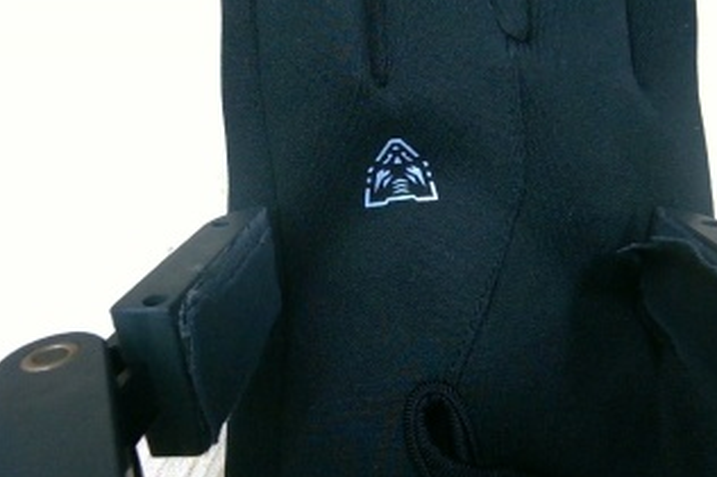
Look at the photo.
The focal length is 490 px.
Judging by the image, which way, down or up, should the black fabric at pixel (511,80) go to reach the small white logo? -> Down.
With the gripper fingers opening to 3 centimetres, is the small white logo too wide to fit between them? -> Nope.
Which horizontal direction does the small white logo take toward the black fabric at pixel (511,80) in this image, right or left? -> Right.
